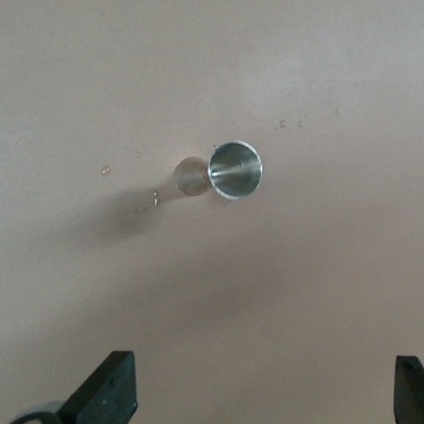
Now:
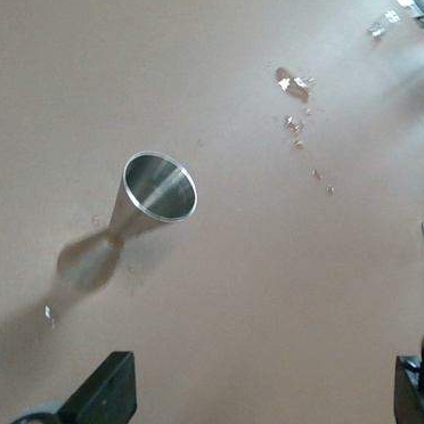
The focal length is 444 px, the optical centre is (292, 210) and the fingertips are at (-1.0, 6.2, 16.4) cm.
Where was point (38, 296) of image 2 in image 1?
[156, 183]
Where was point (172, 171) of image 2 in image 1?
[252, 160]
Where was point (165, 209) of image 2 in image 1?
[236, 183]
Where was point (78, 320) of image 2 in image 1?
[170, 210]
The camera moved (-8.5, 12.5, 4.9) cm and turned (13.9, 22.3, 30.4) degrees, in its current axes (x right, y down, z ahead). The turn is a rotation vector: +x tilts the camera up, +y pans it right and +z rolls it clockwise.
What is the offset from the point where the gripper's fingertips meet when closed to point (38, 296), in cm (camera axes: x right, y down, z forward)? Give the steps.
In image 1: (156, 183)
Lens distortion: small
Without the rotation = (156, 183) rotated by (-13.9, -22.3, -30.4) degrees = (-34, 442)
Disparity in y = 442 - 296 = 146 px
Pixels from centre = 442 - 210 = 232 px
Depth = (focal length * move down - pixels from centre * move ahead) / disparity = (444 * 12.5 - 232 * 4.9) / 146 = (5550 - 1136.8) / 146 = 4413.2 / 146 = 30.2 cm
Right of the camera ~ -17.5 cm
Down from the camera ~ 6.0 cm
Offset = (right, down, depth) - fingertips = (-17.5, 6.0, 30.2) - (-1.0, 6.2, 16.4) = (-16.5, -0.2, 13.8) cm
Between the fingers? no
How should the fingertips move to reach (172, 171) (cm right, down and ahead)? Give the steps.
In image 1: (252, 160)
Lens distortion: small
Without the rotation = (252, 160) rotated by (-13.9, -22.3, -30.4) degrees = (75, 346)
Disparity in y = 346 - 171 = 175 px
Pixels from centre = 346 - 210 = 136 px
Depth = (focal length * move down - pixels from centre * move ahead) / disparity = (444 * 12.5 - 136 * 4.9) / 175 = (5550 - 666.4) / 175 = 4883.6 / 175 = 27.9 cm
Right of the camera = (x - centre x) * depth / focal length = (172 - 292) * 27.9 / 444 = -7.5 cm
Down from the camera = (y - centre y) * depth / focal length = (171 - 210) * 27.9 / 444 = -2.5 cm
Offset = (right, down, depth) - fingertips = (-7.5, -2.5, 27.9) - (-1.0, 6.2, 16.4) = (-6.5, -8.7, 11.5) cm
Between the fingers? no
